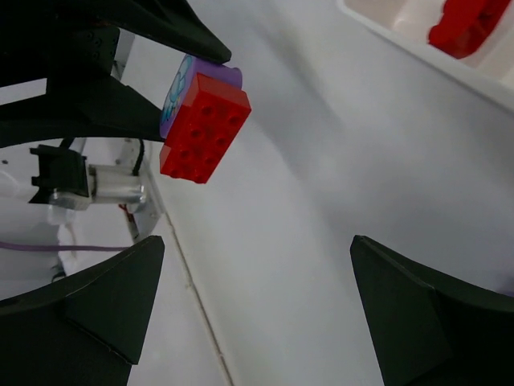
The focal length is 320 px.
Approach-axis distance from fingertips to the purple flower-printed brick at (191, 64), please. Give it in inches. About 3.9 inches.
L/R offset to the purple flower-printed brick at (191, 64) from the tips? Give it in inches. 1.5 inches left.
